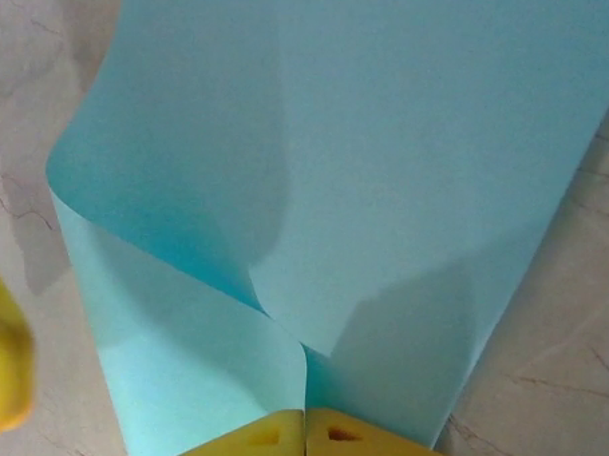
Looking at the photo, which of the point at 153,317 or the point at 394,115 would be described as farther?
the point at 153,317

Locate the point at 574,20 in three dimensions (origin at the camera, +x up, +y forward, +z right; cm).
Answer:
(2.4, 6.2, 3.2)

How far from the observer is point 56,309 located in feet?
0.481

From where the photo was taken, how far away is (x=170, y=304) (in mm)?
109

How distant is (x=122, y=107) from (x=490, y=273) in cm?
8.5

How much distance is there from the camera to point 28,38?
138mm

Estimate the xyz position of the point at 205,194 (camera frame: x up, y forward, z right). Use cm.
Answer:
(0.6, 10.3, -1.9)

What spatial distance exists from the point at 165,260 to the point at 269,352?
0.104ft

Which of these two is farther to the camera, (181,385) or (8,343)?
(181,385)

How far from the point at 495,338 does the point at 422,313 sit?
0.036ft

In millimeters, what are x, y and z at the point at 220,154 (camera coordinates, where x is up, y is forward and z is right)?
(14, 99, -16)

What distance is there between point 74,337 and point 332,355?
0.287 ft

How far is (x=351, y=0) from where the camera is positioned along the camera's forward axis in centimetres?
7.9

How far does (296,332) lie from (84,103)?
0.077 metres

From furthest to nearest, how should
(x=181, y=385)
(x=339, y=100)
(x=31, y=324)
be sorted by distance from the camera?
(x=31, y=324) > (x=181, y=385) > (x=339, y=100)

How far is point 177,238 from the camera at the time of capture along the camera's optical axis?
0.354 ft

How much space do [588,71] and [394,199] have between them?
0.030m

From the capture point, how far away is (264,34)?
0.090 m

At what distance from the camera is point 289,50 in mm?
87

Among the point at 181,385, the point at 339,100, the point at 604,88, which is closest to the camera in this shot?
the point at 604,88

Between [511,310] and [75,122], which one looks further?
[75,122]

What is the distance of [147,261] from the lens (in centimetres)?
11.3

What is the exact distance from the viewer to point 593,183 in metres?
0.063
